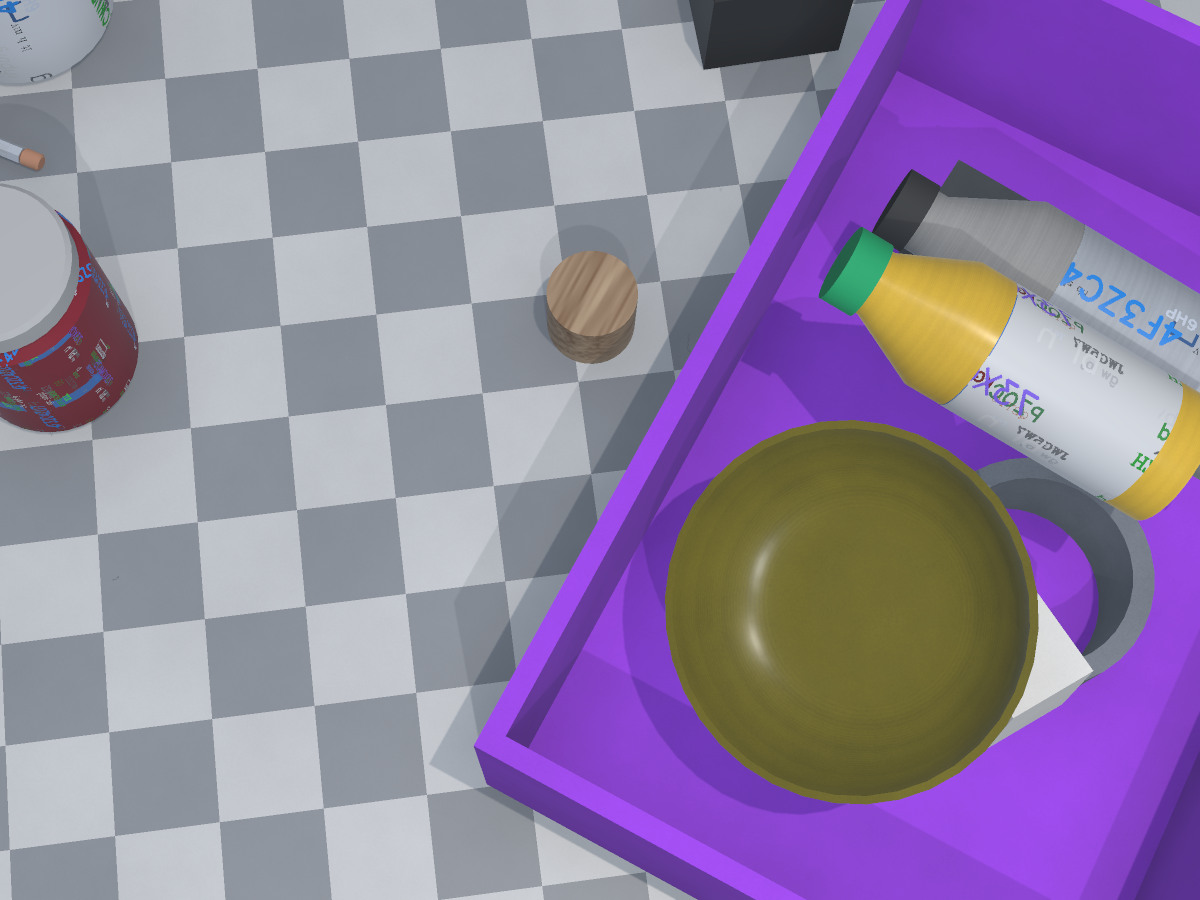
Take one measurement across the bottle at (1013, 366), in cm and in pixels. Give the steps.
True span ≈ 5.1 cm
Opposite edges: (978, 427), (1051, 304)
Apparent span = √((1051 - 978)² + (427 - 304)²) = 143 px
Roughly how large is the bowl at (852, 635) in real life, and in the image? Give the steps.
True span ≈ 13.6 cm
Opposite edges: (852, 420), (852, 803)
Apparent span = 803 - 420 = 383 px
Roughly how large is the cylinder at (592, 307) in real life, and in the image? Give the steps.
True span ≈ 4.9 cm
Opposite edges: (592, 251), (592, 363)
Apparent span = 363 - 251 = 112 px
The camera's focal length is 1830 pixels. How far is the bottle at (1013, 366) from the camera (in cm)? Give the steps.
Distance from the camera = focal length × true span / apparent span = 1830 × 5.1 / 143 = 65.3 cm
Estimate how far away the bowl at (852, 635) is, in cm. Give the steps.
Distance from the camera = focal length × true span / apparent span = 1830 × 13.6 / 383 = 65.0 cm
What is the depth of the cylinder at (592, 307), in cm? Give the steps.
Distance from the camera = focal length × true span / apparent span = 1830 × 4.9 / 112 = 80.1 cm
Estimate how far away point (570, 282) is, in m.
0.772
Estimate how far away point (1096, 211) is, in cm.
82.2
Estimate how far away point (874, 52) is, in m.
0.711
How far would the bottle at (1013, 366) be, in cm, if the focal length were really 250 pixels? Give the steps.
Distance from the camera = focal length × true span / apparent span = 250 × 5.1 / 143 = 8.9 cm
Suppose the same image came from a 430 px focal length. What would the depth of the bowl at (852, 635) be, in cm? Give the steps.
Distance from the camera = focal length × true span / apparent span = 430 × 13.6 / 383 = 15.3 cm
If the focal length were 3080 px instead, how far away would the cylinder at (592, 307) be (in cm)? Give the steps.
Distance from the camera = focal length × true span / apparent span = 3080 × 4.9 / 112 = 134.8 cm
